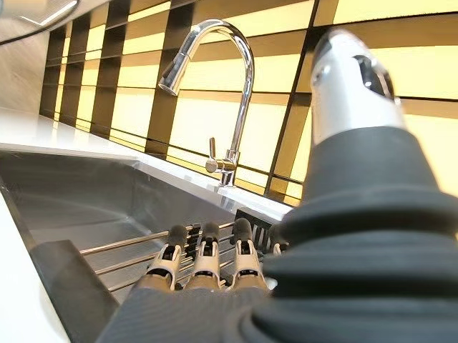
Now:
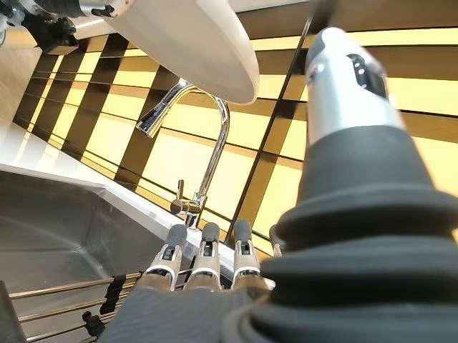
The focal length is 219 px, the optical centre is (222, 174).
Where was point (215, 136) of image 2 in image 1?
[240, 87]
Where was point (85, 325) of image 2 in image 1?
hidden
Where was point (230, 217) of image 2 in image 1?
[267, 170]
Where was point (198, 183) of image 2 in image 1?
[229, 141]
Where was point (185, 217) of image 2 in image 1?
[221, 176]
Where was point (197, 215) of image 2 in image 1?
[232, 172]
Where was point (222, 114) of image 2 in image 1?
[248, 56]
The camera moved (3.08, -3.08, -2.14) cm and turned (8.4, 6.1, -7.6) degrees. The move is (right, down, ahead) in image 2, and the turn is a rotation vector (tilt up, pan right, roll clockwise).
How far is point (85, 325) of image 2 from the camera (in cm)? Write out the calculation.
In image 1: hidden, so can't triangulate
Depth: about 27.9 cm
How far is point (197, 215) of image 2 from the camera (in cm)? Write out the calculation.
In image 1: (232, 172)
Lens distortion: small
With the camera's turn undone = (232, 172) rotated by (-8.4, -6.1, 7.6) degrees = (207, 204)
Parallax in y = 204 - 215 = -11 px
Pixels from centre = 204 - 174 = 30 px
Depth = (focal length * move down - pixels from centre * move ahead) / parallax = (219 * (-3.08) - 30 * (-2.14)) / (-11) = (-674.52 - (-64.2)) / (-11) = -610.32 / (-11) = 55.5 cm
